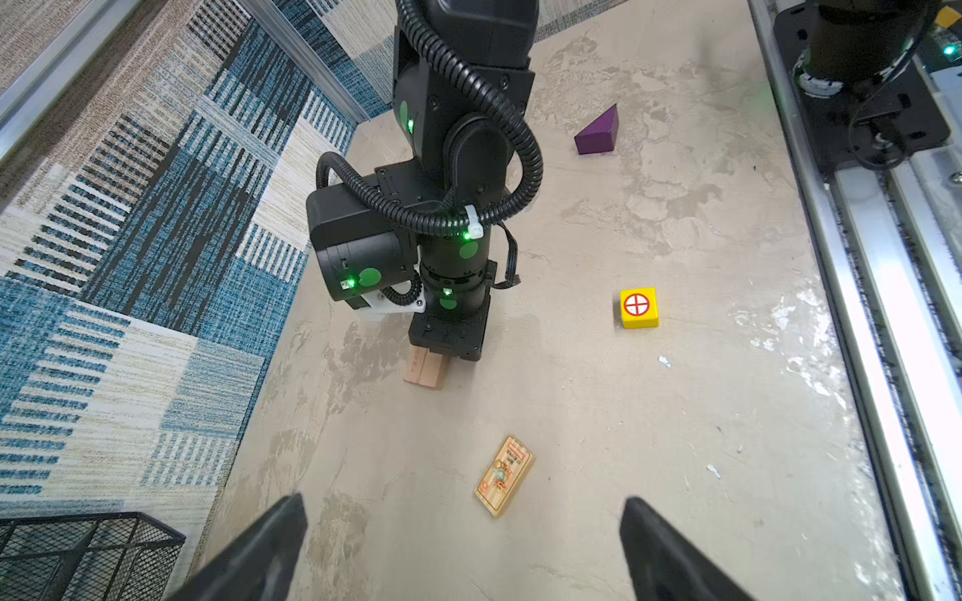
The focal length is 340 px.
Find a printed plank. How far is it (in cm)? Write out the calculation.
Pixel: (504, 475)
Endpoints: (485, 506), (522, 444)
Size in pixels = √((522 − 485)² + (506 − 444)²) = 72 px
Physical size ≈ 6.2 cm
Distance from the camera = focal length × physical size ÷ size in pixels = 340 × 6.2 ÷ 72 = 29.3 cm
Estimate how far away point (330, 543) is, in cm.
38.7
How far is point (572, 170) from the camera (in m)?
0.43
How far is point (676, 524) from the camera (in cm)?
24.8
